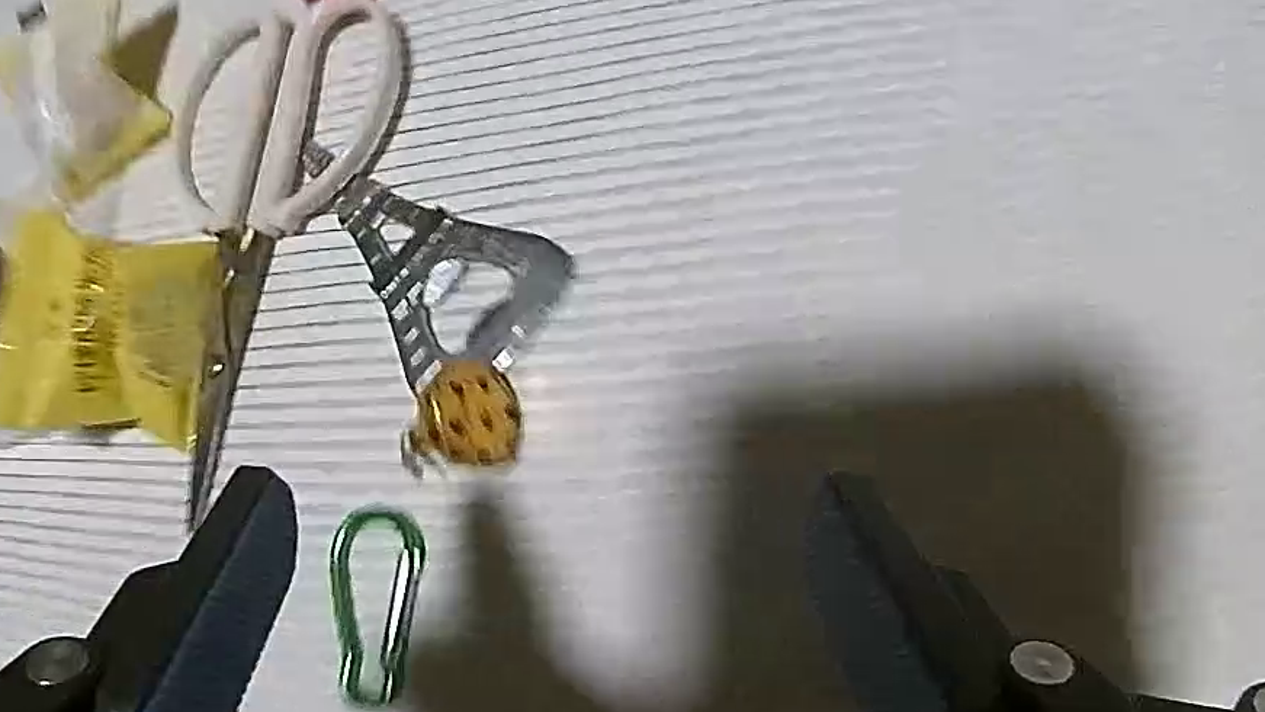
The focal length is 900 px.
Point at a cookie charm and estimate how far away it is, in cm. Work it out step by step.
Position in the image: (471, 417)
Edges: (416, 406), (521, 421)
Size in the image = √((521 - 416)² + (421 - 406)²) = 106 px
Physical size ≈ 2.3 cm
Depth = focal length · physical size / size in the image = 900 · 2.3 / 106 = 19.5 cm
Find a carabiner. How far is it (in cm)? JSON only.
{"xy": [381, 606], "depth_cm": 17.9}
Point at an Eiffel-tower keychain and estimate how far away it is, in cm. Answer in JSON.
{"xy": [440, 260], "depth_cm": 20.5}
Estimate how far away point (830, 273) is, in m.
0.17
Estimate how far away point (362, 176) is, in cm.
22.1
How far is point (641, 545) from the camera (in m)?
0.17
